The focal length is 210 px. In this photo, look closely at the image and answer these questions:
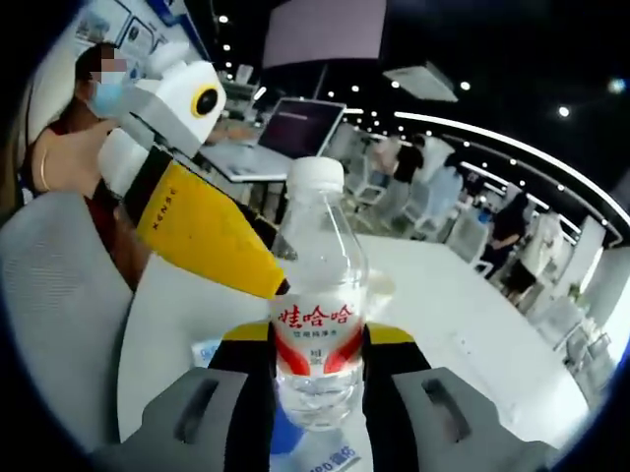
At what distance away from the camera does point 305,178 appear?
0.10 meters

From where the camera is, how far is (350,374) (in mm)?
92

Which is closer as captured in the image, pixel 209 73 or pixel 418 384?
pixel 418 384

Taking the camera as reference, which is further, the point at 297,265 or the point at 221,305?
the point at 221,305

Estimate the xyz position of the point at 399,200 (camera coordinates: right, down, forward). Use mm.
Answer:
(1110, -447, 2734)

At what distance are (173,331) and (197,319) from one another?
4.2 centimetres

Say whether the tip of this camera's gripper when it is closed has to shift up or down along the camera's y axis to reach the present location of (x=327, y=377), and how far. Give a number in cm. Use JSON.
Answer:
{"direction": "down", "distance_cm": 1.8}

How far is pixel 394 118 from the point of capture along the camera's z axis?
425.7 cm

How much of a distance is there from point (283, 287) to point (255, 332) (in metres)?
0.03

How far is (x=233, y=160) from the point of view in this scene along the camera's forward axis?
1.771 feet

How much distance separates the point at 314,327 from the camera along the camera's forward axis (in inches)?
3.39

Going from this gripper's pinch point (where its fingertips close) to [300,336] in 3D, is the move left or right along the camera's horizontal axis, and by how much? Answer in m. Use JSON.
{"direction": "left", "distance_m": 0.020}

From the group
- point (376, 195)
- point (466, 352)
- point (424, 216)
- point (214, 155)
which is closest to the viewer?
point (466, 352)

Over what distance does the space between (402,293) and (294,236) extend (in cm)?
44.5

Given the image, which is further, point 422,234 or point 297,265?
point 422,234

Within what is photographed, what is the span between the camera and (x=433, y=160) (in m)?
2.56

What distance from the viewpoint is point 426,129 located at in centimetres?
409.1

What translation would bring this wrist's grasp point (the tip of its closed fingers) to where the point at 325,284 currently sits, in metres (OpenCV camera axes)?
(-0.009, -0.033, -0.040)

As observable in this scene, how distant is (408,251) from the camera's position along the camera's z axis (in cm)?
72.2

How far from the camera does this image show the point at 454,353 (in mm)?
305

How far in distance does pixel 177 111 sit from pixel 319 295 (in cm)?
14.0

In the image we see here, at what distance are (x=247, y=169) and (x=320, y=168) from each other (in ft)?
1.47

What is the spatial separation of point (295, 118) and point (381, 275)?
583mm

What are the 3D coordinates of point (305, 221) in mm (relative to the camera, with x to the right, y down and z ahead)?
(-6, -5, 96)

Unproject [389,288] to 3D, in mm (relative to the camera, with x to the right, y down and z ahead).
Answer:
(118, 95, 330)

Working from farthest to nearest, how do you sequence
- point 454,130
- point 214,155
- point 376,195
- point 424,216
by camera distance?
point 454,130 > point 376,195 > point 424,216 > point 214,155

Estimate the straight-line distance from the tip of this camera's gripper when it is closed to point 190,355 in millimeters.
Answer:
201
